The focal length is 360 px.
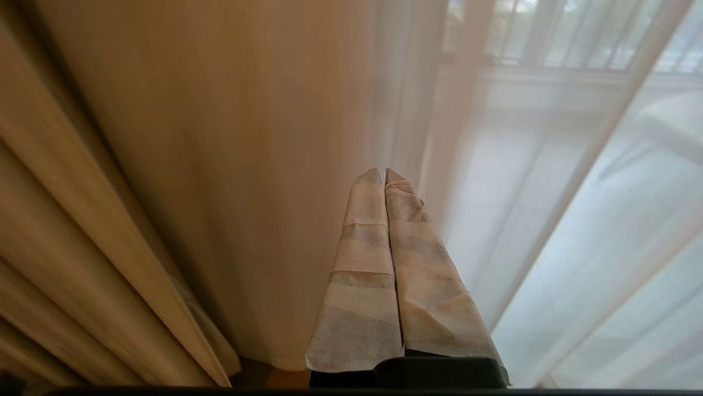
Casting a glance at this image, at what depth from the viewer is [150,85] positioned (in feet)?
1.82

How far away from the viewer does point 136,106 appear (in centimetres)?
58.2

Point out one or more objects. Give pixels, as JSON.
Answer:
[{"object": "beige drape", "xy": [82, 193]}]

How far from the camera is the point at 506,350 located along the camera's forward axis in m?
1.00

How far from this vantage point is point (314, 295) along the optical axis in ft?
3.00

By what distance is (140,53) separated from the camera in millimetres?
521

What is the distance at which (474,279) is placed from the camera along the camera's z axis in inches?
32.19

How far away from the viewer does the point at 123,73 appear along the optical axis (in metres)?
0.54
